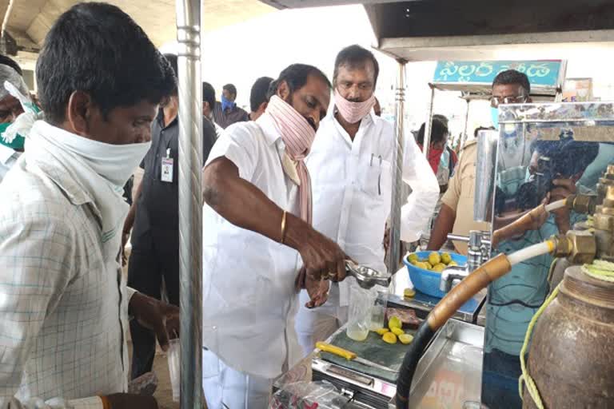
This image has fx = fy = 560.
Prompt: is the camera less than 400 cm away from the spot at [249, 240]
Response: Yes.

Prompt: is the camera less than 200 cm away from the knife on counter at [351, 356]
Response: Yes.

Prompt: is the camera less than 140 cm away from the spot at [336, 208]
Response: No.

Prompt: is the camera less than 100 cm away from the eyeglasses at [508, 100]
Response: No.

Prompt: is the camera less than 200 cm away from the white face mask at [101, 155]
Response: Yes.

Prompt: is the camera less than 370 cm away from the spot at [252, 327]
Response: Yes.

